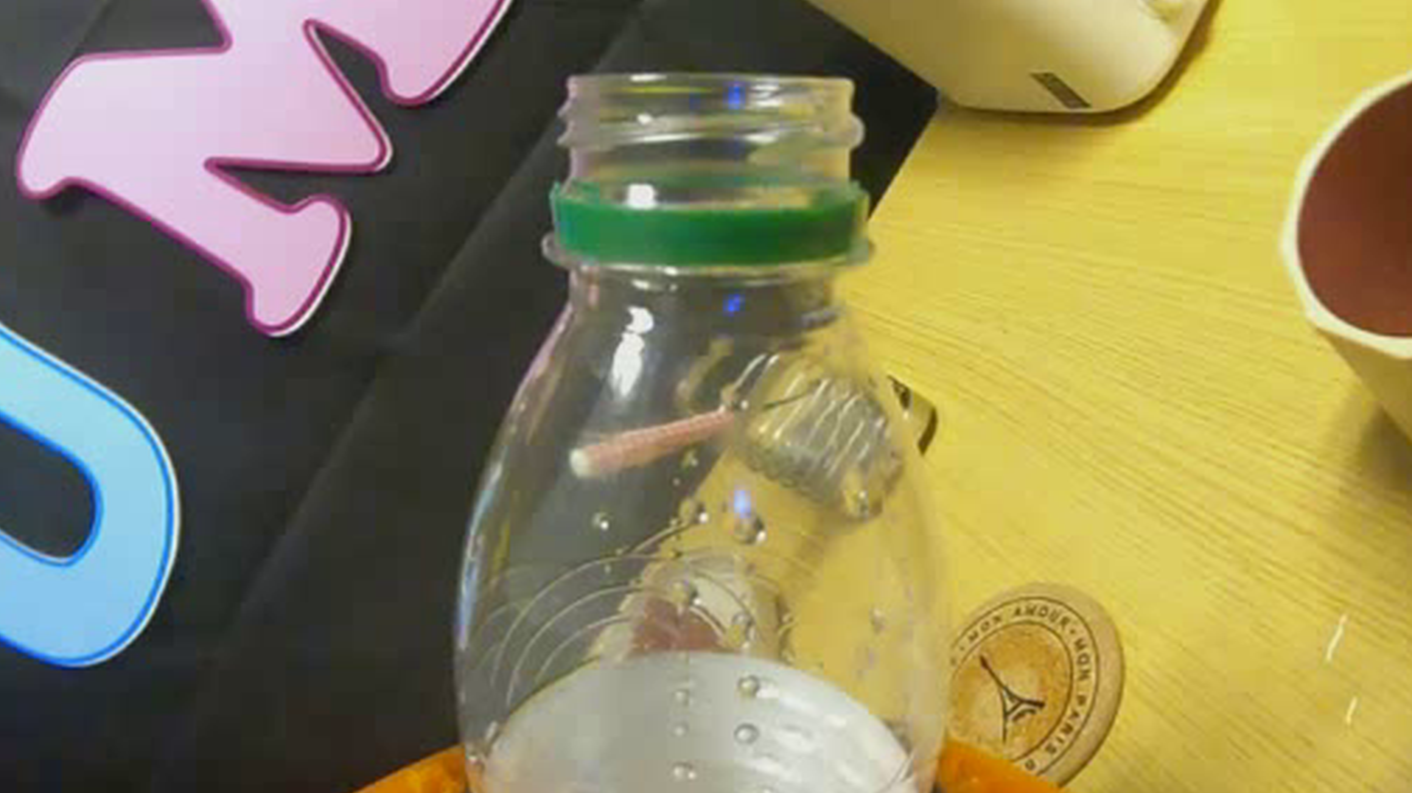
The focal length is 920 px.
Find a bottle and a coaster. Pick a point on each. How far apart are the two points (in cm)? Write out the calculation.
Bottle: pixel (696, 645), depth ≈ 8.6 cm
Coaster: pixel (1032, 651), depth ≈ 30.6 cm
Offset in the image plane ≈ 14.6 cm
Depth offset = 30.6 - 8.6 = 22.0 cm
Total distance = sqrt(offset in the image plane^2 + depth offset^2) = sqrt(14.6^2 + 22.0^2) = 26.4 cm
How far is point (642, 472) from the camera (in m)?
0.086
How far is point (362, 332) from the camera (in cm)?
62.7
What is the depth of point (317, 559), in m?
0.640
